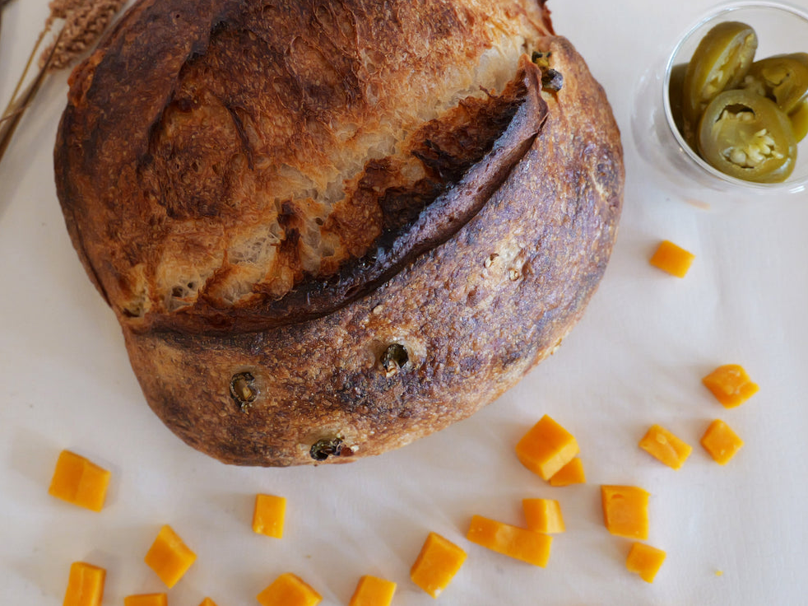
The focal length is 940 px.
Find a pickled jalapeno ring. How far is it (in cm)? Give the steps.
Location: (717, 64)
Edge pixels: (685, 118), (745, 24)
Size in the image = √((745 - 685)² + (118 - 24)²) = 112 px
Actual size ≈ 4.0 cm
Depth = focal length · actual size / size in the image = 940 · 4.0 / 112 = 33.6 cm
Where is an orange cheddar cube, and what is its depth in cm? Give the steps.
Location: (510, 541)
Edge pixels: (470, 526), (549, 552)
Size in the image = √((549 - 470)² + (552 - 526)²) = 83 px
Actual size ≈ 3.1 cm
Depth = focal length · actual size / size in the image = 940 · 3.1 / 83 = 35.1 cm
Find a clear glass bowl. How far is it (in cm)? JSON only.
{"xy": [772, 40], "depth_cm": 36.1}
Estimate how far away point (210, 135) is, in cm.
29.4
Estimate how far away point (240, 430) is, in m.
0.31
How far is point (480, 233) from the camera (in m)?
0.28
